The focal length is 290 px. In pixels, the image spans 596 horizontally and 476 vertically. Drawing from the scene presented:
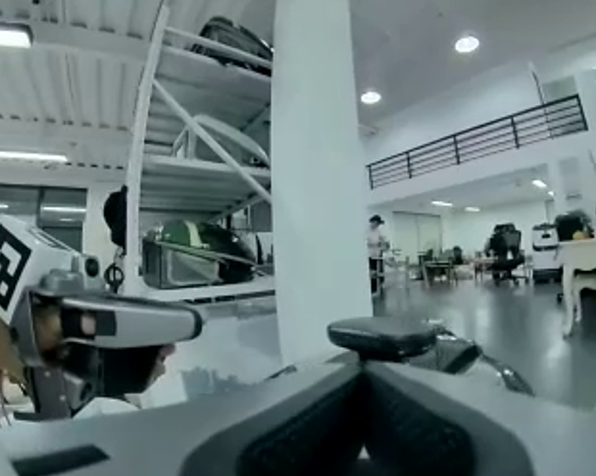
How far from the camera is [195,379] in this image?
97.6 centimetres

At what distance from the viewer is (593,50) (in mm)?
3430

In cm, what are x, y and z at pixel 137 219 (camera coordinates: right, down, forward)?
(-47.4, -4.8, 83.3)

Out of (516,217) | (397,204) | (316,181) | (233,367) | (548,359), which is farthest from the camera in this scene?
(397,204)

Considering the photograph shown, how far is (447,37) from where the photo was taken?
4.881 metres

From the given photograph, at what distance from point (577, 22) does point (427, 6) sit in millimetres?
3266

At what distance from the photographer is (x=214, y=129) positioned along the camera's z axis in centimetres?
111.1

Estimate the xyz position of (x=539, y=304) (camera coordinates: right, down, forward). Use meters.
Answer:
(2.806, 0.856, 2.659)

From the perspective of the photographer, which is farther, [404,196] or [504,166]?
[404,196]

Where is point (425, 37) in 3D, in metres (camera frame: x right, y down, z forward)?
(2.593, -4.388, 5.005)

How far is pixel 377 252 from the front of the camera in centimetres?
538.2

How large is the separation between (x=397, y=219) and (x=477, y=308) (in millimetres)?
4526

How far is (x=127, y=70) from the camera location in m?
2.537

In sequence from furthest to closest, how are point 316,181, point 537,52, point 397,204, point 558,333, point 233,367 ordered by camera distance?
point 397,204 → point 537,52 → point 558,333 → point 233,367 → point 316,181

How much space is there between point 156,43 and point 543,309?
3.806 meters

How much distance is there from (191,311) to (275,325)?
3.027 ft

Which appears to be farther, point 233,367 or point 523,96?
point 523,96

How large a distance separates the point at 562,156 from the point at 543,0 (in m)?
3.255

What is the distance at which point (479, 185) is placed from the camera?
19.281 ft

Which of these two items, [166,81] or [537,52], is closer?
[166,81]

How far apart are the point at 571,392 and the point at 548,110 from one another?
20.451ft

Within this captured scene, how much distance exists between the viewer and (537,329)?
1974 mm

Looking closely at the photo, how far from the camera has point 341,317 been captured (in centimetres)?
90.6
